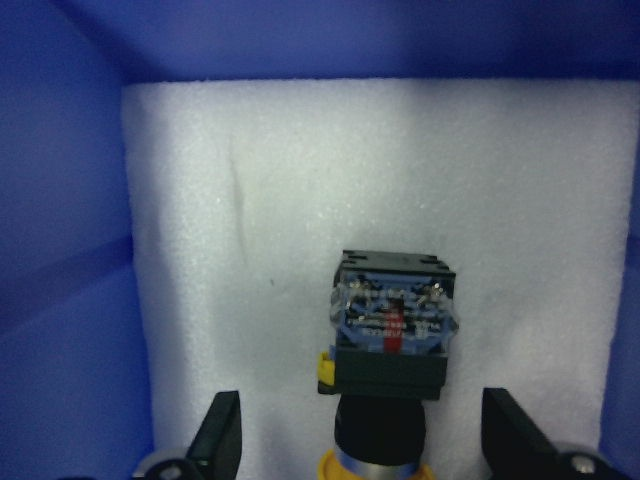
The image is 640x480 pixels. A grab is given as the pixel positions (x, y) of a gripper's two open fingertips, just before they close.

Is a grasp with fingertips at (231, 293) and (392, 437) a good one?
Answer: No

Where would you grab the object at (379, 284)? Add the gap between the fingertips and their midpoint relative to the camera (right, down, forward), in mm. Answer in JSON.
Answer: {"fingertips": [[302, 306], [470, 312]], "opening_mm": 60, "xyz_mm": [21, 25, 168]}

